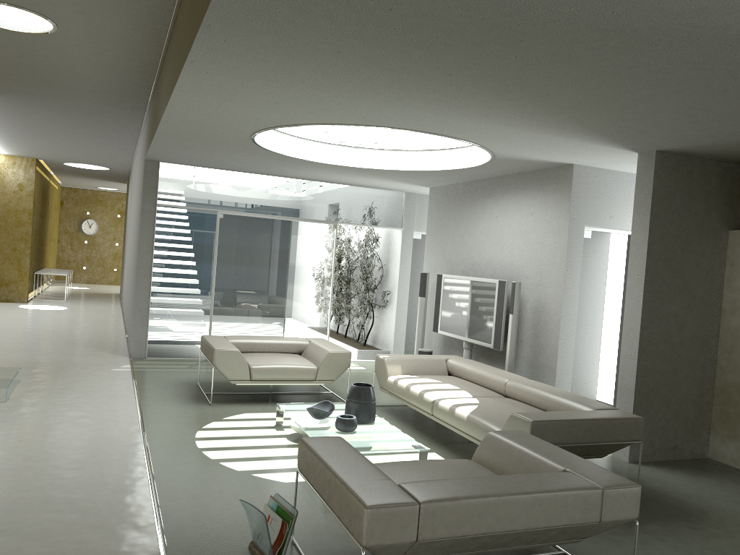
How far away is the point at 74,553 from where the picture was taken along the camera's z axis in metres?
3.21

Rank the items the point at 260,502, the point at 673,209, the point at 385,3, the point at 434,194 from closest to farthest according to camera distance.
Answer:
the point at 385,3
the point at 260,502
the point at 673,209
the point at 434,194

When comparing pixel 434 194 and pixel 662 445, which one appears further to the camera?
pixel 434 194

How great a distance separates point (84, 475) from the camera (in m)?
4.27

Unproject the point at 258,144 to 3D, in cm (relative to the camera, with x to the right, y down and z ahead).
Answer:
(-116, -139, 668)

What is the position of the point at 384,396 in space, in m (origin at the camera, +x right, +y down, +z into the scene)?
(0.17, 1.39, 7.51)

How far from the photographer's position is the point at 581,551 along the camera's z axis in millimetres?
3678

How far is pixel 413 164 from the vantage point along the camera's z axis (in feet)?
25.2

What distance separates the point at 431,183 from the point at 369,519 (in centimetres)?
676

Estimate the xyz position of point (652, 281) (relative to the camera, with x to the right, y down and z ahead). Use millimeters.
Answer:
(2439, 34, 5538)

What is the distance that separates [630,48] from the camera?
3.12 m

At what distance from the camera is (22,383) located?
6757 millimetres

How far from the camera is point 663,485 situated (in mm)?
5003

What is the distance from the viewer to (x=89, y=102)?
813 centimetres

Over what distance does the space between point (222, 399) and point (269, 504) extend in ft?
11.3

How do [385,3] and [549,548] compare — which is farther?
[549,548]

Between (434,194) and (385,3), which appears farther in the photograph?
(434,194)

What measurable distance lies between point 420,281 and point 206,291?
119 inches

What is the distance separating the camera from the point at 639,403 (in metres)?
5.56

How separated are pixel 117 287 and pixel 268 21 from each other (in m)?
20.1

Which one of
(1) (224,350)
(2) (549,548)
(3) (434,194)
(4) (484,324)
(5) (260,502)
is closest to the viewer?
(2) (549,548)

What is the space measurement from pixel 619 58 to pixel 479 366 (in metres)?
3.85

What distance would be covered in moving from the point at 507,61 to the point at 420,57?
47 cm
